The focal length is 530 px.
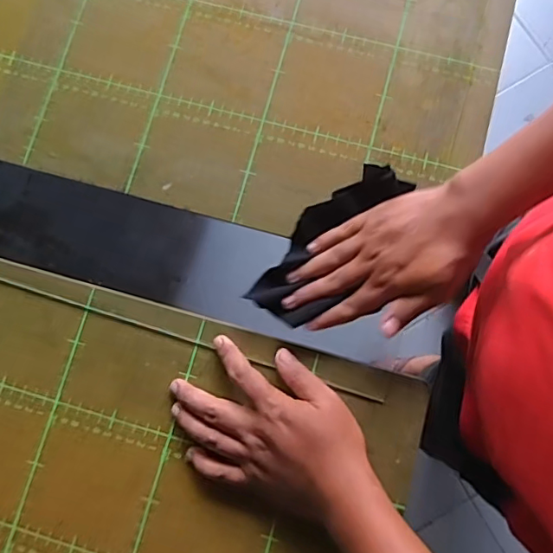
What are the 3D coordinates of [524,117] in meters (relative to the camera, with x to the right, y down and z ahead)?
(0.678, -0.436, 1.374)

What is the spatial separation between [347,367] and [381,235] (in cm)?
11.6

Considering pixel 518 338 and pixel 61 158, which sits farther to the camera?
pixel 61 158

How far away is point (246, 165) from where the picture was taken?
0.48 metres

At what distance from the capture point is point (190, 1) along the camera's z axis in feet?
1.59

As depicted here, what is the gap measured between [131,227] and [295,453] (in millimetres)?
235

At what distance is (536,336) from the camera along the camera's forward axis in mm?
333

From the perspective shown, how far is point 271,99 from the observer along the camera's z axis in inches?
18.77

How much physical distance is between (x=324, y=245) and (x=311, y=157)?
0.09 m

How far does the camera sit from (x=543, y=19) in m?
1.35

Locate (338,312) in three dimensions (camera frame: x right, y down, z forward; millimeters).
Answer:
(52, 27, 444)

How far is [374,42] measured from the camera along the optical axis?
1.545 ft

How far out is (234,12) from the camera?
0.48 metres

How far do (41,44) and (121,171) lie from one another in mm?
154

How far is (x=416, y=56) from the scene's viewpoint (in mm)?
466

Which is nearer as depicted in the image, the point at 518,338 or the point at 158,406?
the point at 518,338

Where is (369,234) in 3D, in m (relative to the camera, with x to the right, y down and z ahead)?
(0.077, -0.036, 0.432)

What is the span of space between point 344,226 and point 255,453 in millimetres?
191

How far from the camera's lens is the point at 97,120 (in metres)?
0.49

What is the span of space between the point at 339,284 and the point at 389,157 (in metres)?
0.13

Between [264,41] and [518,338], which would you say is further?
[264,41]
